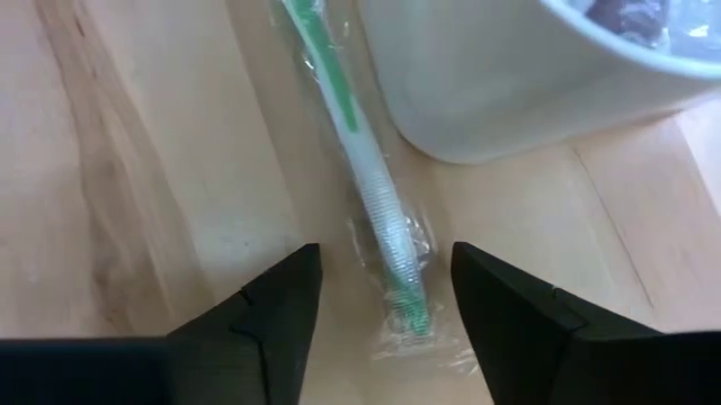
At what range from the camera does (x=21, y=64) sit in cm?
10.5

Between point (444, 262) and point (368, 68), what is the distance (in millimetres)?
64

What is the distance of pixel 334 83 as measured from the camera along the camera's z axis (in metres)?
0.107

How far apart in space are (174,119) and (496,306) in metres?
0.100

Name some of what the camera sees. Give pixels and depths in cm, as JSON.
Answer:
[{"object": "wrapped green-and-white toothbrush", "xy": [372, 191], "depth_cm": 10.2}]

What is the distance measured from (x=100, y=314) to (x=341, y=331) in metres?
0.067

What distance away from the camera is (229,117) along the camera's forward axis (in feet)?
0.356

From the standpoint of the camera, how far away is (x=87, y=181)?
0.103 metres

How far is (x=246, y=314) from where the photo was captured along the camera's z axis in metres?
0.064

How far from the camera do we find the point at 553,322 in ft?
0.202

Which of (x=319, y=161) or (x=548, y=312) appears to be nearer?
(x=548, y=312)

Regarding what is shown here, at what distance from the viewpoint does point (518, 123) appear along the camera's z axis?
0.271ft

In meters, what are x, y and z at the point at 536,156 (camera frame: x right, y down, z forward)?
(0.057, -0.014, 0.116)

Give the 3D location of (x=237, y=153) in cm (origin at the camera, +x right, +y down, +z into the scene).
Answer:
(-3.6, -1.4, 10.8)

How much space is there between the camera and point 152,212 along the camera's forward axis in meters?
0.104

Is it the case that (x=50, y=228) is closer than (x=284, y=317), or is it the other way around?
(x=284, y=317)

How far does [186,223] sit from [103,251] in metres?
0.024
